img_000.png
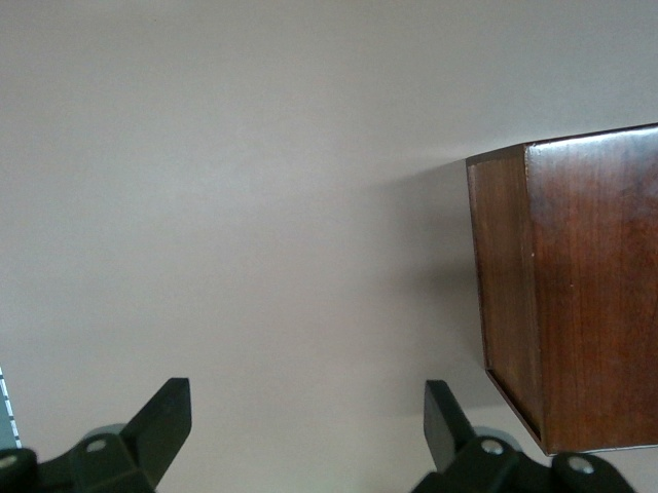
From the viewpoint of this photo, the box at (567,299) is 412 mm away.
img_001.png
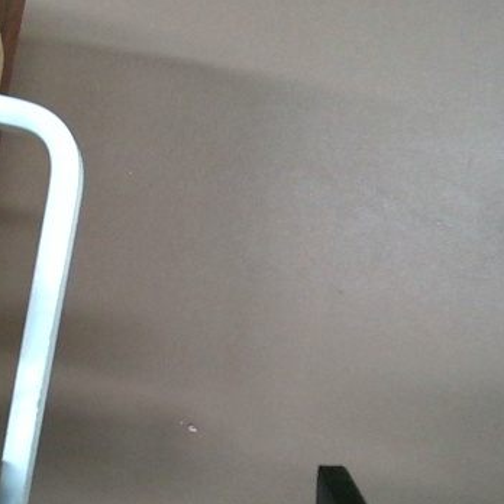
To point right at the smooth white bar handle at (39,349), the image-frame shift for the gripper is up.
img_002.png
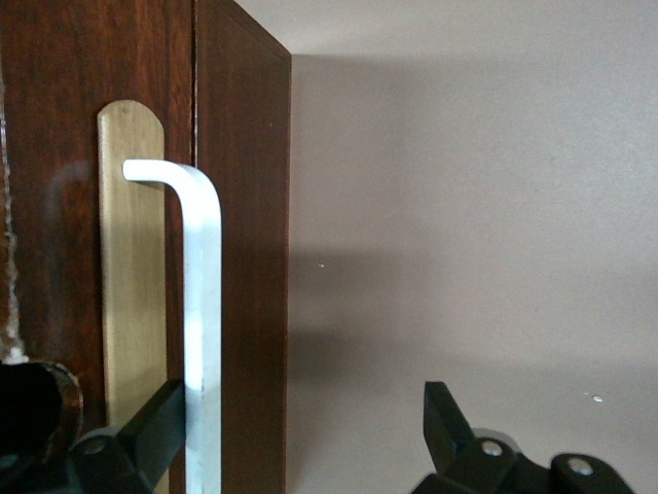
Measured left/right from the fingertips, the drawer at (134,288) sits 64 mm left.
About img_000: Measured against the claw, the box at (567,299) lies right.
